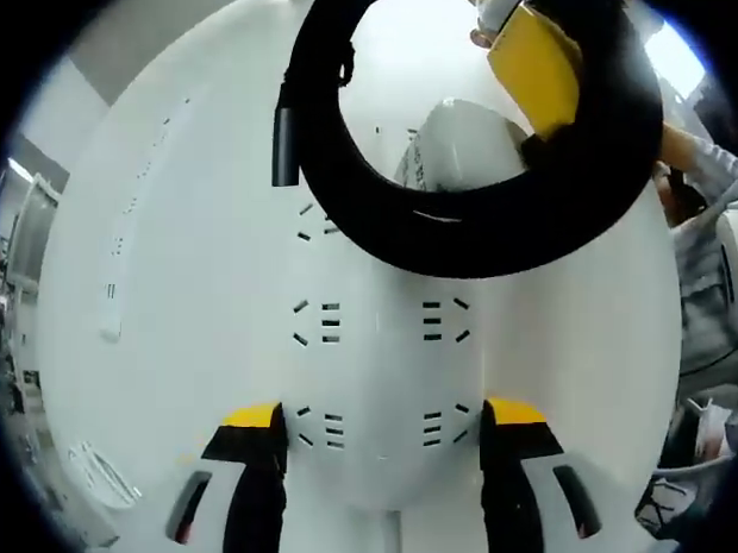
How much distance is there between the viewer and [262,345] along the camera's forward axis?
124mm

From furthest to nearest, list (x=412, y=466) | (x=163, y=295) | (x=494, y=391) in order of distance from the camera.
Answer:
(x=163, y=295)
(x=494, y=391)
(x=412, y=466)

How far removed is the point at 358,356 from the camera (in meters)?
0.091

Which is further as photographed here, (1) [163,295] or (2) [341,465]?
(1) [163,295]

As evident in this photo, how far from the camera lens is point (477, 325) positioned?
9.4 centimetres

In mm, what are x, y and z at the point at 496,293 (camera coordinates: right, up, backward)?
(71, -9, -127)

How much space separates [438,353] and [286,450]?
0.252 ft

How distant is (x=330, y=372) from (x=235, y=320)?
0.239ft

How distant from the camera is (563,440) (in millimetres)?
101

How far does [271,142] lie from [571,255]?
0.744ft

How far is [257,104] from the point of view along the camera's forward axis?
0.173 metres

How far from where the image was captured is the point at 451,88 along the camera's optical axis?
168 millimetres

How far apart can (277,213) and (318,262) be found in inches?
2.41

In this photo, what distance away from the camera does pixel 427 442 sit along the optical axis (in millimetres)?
84

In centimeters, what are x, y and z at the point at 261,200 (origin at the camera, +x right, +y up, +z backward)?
(-6.9, 4.9, -14.6)

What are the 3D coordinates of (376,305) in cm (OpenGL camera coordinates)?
(0.3, -1.1, -9.5)

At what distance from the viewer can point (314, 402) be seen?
0.091 m

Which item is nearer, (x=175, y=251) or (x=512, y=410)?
(x=512, y=410)

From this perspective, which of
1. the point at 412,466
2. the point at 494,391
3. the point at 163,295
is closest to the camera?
the point at 412,466

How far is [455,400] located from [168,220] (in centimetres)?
22.3

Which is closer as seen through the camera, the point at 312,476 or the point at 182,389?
the point at 312,476

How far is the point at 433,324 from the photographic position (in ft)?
0.304
